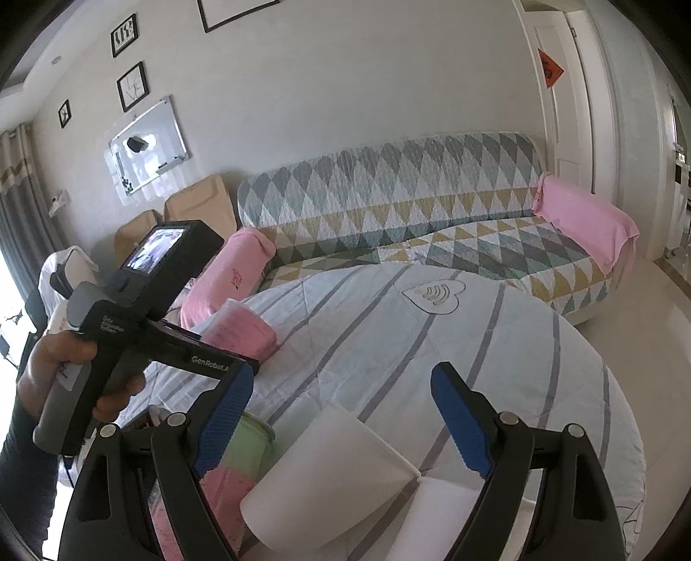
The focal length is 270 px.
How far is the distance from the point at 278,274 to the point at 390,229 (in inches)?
21.23

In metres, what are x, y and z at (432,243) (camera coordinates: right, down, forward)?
(0.385, -0.220, 1.058)

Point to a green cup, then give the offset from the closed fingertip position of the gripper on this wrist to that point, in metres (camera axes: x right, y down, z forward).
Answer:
(244, 449), offset (-0.062, 0.061, 0.012)

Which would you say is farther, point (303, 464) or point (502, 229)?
point (502, 229)

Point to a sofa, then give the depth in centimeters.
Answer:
(432, 203), 110.3 centimeters

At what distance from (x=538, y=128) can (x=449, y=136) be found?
2.208ft

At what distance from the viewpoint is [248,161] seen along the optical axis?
120.5cm

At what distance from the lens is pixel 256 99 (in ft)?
3.35

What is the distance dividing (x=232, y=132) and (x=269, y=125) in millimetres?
202

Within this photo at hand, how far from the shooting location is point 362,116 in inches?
42.70

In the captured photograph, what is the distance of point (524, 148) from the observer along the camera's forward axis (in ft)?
3.14

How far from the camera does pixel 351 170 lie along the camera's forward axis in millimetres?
1101

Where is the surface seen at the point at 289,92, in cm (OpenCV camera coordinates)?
(-25.3, -99.5, 100.7)

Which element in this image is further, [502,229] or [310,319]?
[502,229]

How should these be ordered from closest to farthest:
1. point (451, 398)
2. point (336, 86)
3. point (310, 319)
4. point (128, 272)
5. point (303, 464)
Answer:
1. point (451, 398)
2. point (303, 464)
3. point (128, 272)
4. point (310, 319)
5. point (336, 86)

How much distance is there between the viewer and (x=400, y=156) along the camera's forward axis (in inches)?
42.13

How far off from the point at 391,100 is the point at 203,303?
47.94 inches

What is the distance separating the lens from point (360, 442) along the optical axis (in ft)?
0.37

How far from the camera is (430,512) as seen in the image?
0.08m
